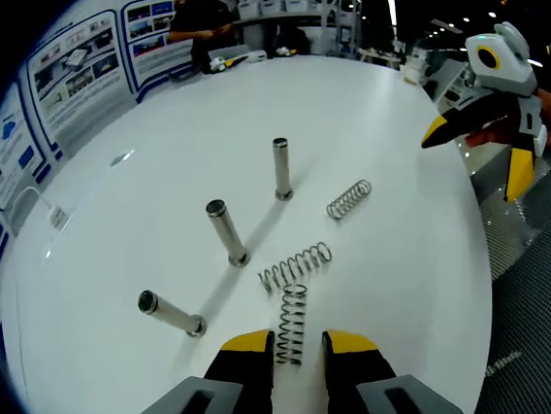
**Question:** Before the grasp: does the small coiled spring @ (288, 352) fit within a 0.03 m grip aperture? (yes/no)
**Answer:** Yes.

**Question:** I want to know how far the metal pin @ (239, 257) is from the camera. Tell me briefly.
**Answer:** Around 0.144 m.

